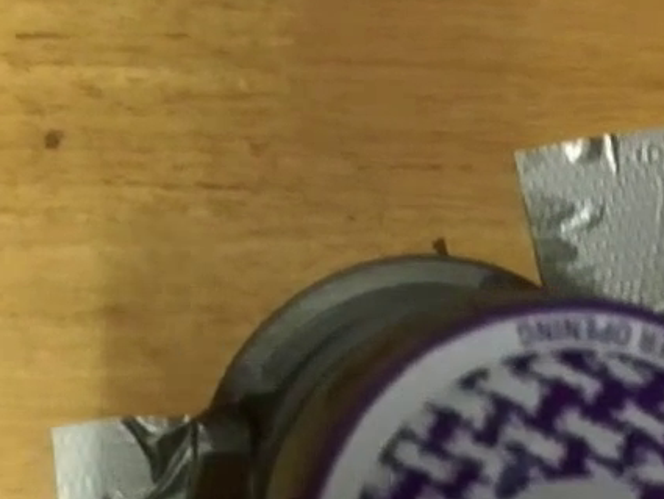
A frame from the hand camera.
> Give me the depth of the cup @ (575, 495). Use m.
0.144
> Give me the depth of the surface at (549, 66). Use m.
0.275
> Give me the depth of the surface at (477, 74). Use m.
0.273
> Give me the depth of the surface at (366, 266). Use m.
0.265
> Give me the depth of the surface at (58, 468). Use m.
0.258
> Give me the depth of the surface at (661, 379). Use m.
0.149
